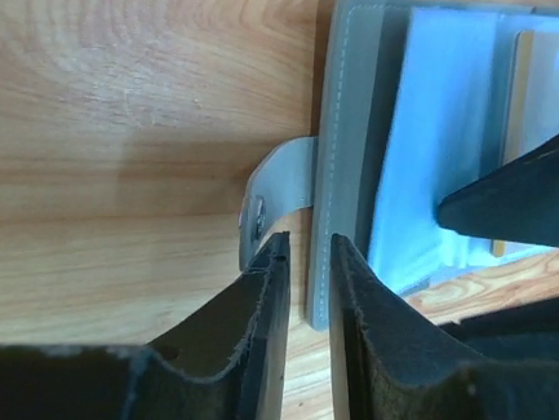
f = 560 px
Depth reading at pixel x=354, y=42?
about 6.1 inches
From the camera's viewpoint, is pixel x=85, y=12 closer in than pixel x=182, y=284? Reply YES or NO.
YES
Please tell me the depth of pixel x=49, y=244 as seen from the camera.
about 5.2 inches
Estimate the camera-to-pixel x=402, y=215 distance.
about 7.2 inches
